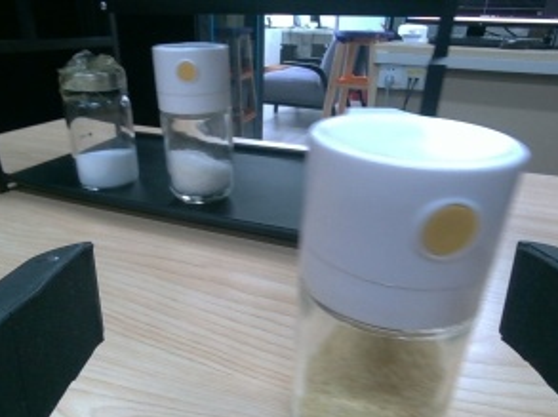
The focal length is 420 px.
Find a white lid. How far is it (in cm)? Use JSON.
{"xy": [414, 176], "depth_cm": 9.6}
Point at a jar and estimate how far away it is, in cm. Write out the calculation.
Location: (96, 101)
Edges: (87, 53), (111, 188)
Apparent size = sqrt((111 - 87)^2 + (188 - 53)^2) = 137 px
Real size ≈ 12.1 cm
Distance from the camera = focal length * real size / apparent size = 420 * 12.1 / 137 = 37.1 cm
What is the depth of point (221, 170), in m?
0.35
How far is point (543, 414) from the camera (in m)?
0.19
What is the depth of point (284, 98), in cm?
331.7
